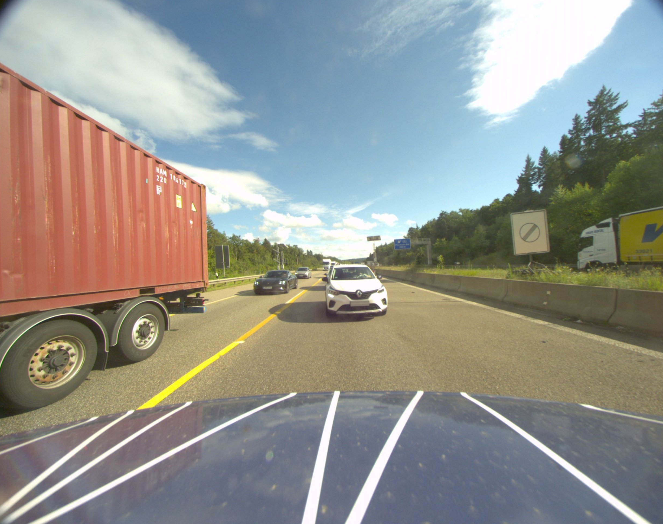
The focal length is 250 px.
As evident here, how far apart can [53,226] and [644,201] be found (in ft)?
113

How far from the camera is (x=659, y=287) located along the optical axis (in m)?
4.91

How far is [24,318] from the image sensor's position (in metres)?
2.75

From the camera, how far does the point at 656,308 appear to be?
15.2 ft

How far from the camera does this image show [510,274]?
922 cm

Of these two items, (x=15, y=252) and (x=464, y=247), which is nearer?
(x=15, y=252)

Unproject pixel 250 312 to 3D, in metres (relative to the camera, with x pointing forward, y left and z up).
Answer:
(9.49, 3.07, -1.94)

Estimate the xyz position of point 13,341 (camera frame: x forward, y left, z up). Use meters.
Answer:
(2.63, 3.29, -0.83)

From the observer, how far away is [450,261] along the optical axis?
200 ft

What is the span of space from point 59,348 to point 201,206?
3963 mm

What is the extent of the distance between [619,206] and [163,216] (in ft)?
122

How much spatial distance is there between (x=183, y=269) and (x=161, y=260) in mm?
731

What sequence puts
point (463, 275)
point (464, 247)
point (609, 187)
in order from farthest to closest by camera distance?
point (464, 247), point (609, 187), point (463, 275)

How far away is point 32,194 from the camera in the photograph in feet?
9.36

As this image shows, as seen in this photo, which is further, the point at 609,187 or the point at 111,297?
the point at 609,187

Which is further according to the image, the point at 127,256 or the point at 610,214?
the point at 610,214

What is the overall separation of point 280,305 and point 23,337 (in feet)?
26.9

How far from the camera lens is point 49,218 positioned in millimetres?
3024

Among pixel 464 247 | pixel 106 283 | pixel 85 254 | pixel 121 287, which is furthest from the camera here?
pixel 464 247

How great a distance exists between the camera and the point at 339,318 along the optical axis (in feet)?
25.2

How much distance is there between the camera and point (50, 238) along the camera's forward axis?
119 inches

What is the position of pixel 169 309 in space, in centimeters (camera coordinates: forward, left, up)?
(616, 397, -119)

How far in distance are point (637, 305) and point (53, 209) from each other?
10.0 metres
